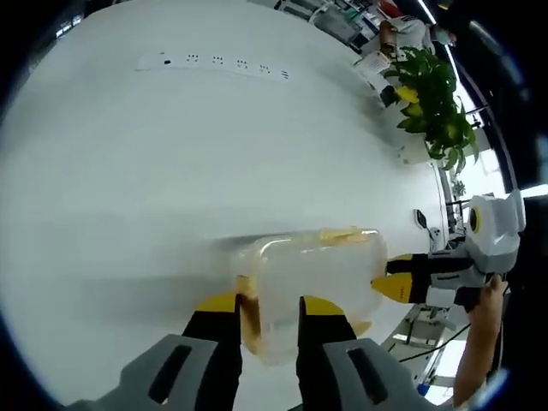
Q: How far into the scene is the surface at (132, 131), counting from the camera (inches)?
A: 5.6 inches, roughly.
Q: What's the distance from my viewpoint to the surface at (408, 278) (inches)?
A: It's roughly 4.9 inches from the lens.
Q: which one is more distant the surface at (203, 104) or the surface at (136, 211)
A: The surface at (203, 104), by depth.
Q: which is nearer, the surface at (215, 218) or the surface at (374, 143)
A: The surface at (215, 218) is closer to the camera.
Q: distance from the surface at (374, 143) to the surface at (136, 211) (inches)?
A: Best guess: 18.8 inches.
Q: What's the camera's distance to the surface at (390, 222) (inches)?
A: Its depth is about 13.4 inches.
Q: How far apart, point to point, are the surface at (215, 218) and the surface at (408, 278) (inches)?
A: 7.9 inches or so.
